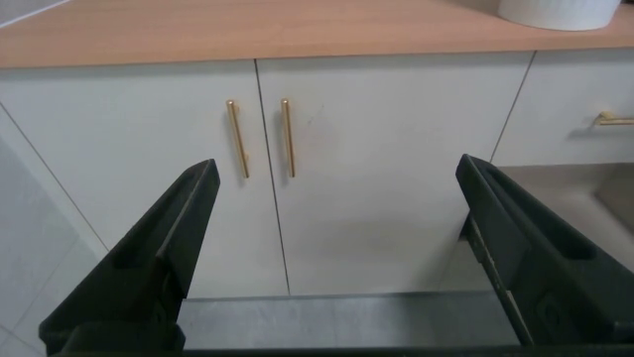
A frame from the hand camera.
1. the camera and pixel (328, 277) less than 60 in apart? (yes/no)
yes
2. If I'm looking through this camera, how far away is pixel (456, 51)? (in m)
It's about 0.444 m away.
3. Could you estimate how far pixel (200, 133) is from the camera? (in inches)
It's 20.6 in away.
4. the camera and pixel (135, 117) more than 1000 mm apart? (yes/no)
no
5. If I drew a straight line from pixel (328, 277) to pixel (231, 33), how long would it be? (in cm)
I get 61.0 cm.
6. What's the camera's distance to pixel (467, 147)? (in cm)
57.2 cm.
